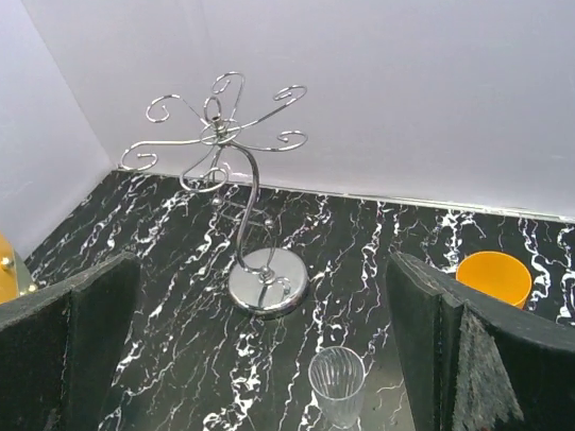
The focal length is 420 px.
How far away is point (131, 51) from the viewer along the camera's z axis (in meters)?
0.860

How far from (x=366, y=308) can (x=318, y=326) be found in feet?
0.274

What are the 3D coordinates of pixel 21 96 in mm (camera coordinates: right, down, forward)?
(-569, -256, 881)

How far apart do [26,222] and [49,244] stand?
73 mm

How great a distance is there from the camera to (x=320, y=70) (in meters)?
0.748

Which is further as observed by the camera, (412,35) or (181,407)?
(412,35)

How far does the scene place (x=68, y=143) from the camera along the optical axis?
100.6 cm

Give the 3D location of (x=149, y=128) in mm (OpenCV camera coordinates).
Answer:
(-333, -208, 1002)

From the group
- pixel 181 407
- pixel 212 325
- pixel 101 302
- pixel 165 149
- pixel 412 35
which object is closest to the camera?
pixel 101 302

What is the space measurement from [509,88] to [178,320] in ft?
2.182

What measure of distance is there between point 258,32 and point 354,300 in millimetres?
497

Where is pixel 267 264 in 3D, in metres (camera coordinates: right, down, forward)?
(-0.036, 0.088, 0.743)

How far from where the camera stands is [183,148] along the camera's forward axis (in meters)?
1.005

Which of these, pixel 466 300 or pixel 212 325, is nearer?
pixel 466 300

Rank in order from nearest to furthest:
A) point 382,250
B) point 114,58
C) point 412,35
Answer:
point 412,35, point 382,250, point 114,58

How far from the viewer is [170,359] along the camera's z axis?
2.204ft

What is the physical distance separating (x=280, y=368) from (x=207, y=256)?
285mm

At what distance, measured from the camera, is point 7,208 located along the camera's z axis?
886mm

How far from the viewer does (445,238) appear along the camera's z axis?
0.759 meters

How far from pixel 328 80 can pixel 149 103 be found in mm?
433

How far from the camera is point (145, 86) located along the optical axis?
0.913 metres

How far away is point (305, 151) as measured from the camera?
0.883 meters

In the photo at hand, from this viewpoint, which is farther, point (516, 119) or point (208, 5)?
point (208, 5)
